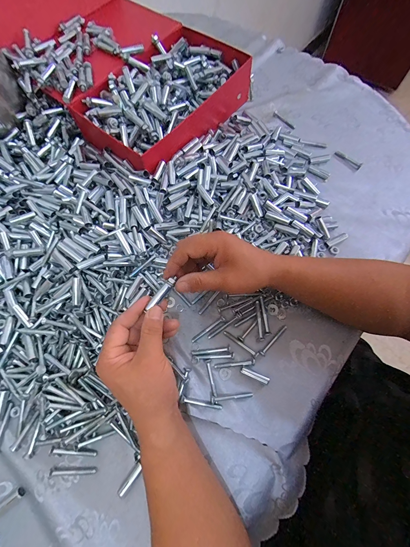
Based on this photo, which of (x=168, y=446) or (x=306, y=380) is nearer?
(x=168, y=446)

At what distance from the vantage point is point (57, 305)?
0.345 m

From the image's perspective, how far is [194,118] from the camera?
45.1cm

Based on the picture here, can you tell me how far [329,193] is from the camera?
433 mm

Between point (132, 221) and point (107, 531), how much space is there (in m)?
0.396

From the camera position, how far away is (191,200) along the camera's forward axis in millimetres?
414

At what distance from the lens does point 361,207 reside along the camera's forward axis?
42.5 cm

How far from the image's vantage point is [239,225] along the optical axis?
404mm

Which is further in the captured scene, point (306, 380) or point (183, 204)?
point (183, 204)

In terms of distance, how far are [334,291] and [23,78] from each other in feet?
2.058

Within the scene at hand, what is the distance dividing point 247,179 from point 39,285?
36.8cm

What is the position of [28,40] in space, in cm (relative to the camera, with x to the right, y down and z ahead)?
(-32.0, -42.4, 44.3)

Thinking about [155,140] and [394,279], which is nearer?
[394,279]

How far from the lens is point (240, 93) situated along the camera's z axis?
485mm

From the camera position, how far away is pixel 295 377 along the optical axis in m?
0.336

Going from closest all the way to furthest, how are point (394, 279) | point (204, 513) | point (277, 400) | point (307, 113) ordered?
point (204, 513)
point (394, 279)
point (277, 400)
point (307, 113)

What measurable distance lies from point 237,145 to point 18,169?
39.6cm

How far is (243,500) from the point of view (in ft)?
0.956

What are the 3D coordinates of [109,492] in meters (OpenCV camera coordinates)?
(-0.116, 0.265, 0.295)

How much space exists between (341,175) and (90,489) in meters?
0.614

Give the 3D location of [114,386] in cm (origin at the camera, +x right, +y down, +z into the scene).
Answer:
(-9.1, 11.4, 24.6)

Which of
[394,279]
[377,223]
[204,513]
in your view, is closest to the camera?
[204,513]

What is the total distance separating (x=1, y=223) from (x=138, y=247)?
0.769 feet
